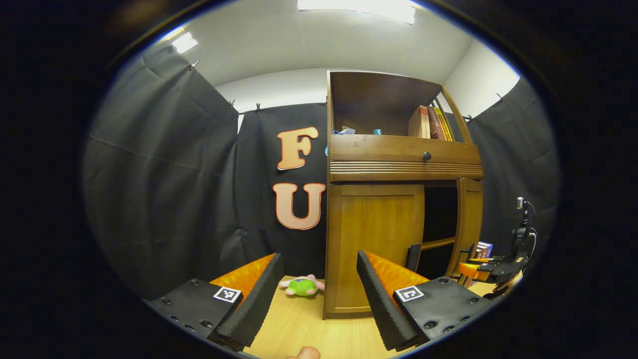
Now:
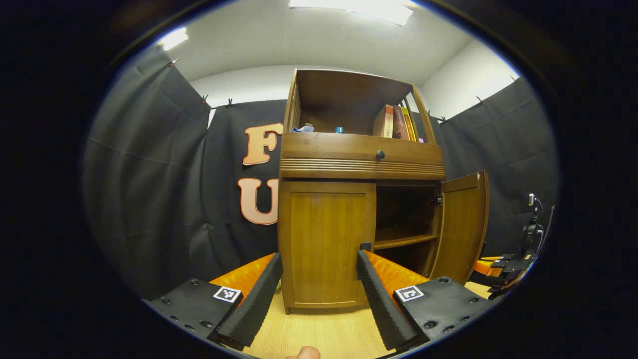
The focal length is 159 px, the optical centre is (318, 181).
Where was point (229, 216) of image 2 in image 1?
[262, 222]
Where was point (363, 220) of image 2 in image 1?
[412, 222]
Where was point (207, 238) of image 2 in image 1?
[240, 244]
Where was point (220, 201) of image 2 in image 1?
[254, 206]
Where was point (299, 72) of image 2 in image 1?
[332, 74]
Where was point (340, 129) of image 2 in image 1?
[378, 131]
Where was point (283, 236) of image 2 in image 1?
[333, 240]
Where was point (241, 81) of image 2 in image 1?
[266, 86]
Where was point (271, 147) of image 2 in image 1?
[306, 152]
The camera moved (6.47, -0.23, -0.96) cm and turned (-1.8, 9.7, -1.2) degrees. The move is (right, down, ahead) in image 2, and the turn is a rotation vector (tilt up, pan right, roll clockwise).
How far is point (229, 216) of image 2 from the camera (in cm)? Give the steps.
Match in image 1: (262, 222)
Lens distortion: too large to triangulate
Depth by eye ≈ 91.3 cm
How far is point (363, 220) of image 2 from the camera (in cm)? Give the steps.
Match in image 1: (412, 222)
Lens distortion: too large to triangulate
Depth by eye ≈ 43.7 cm
